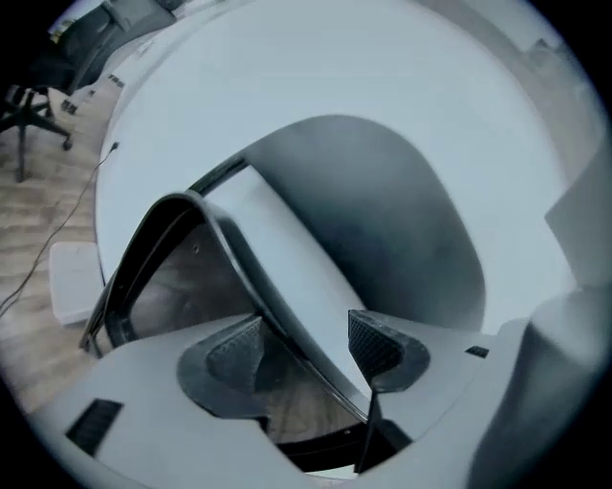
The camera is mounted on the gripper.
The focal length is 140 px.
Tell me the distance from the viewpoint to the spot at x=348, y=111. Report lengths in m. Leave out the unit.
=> 0.178
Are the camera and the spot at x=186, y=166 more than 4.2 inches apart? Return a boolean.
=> True
